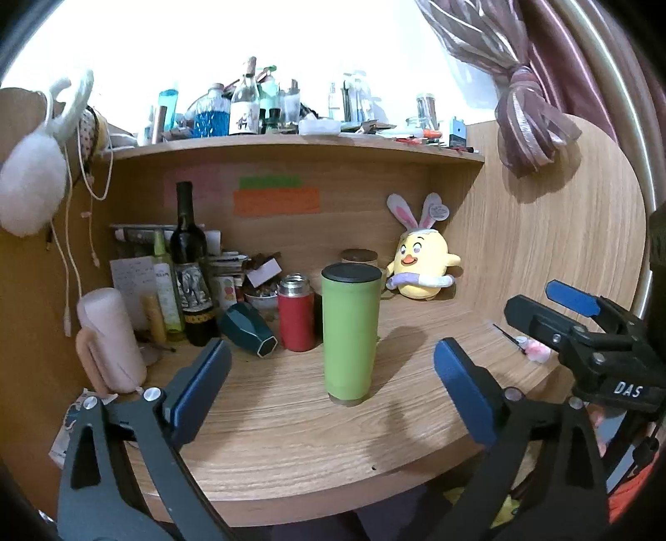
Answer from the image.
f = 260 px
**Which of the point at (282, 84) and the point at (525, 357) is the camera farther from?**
point at (282, 84)

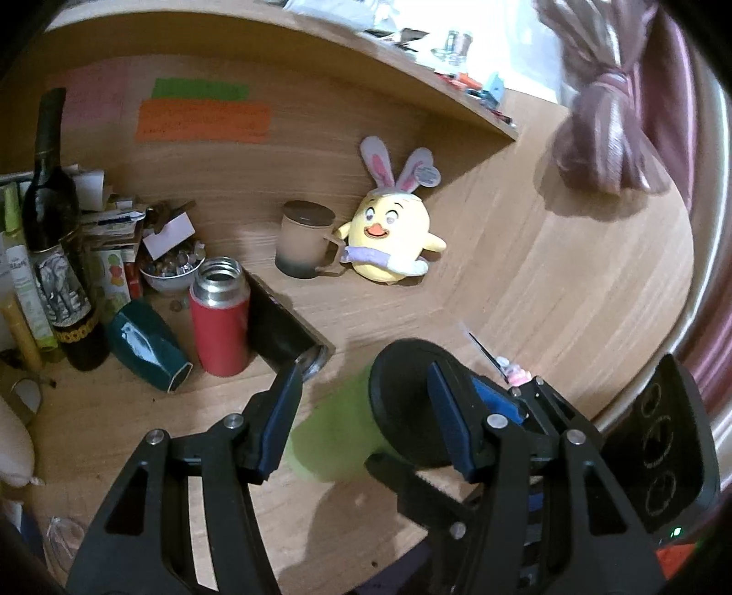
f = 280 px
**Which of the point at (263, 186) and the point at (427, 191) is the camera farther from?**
point at (427, 191)

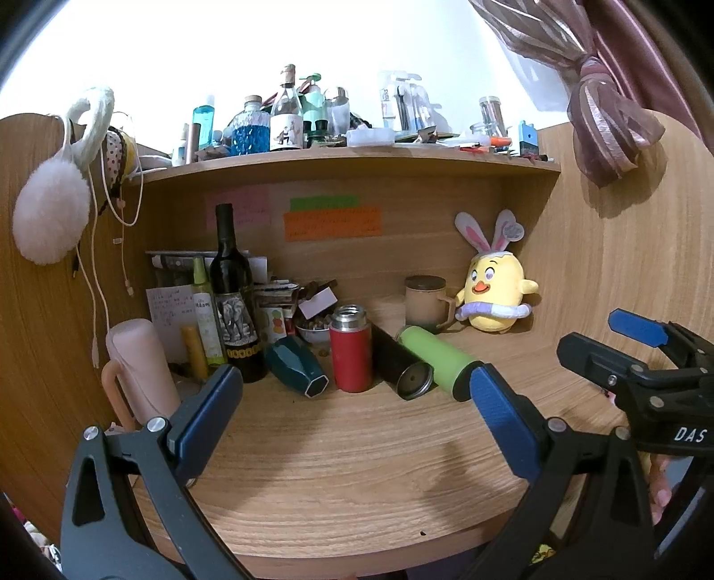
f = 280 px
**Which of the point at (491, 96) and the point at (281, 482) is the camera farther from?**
point at (491, 96)

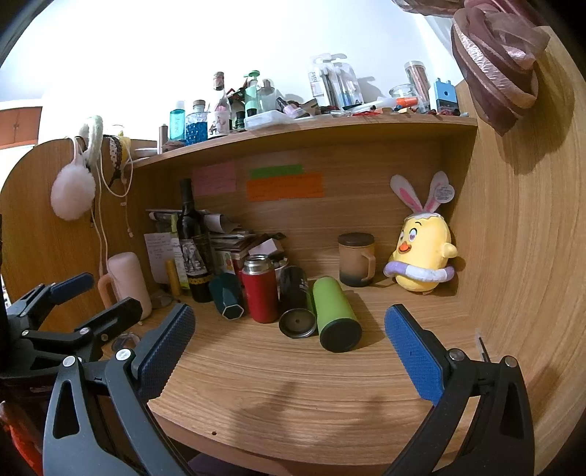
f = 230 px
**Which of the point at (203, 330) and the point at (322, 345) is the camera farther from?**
point at (203, 330)

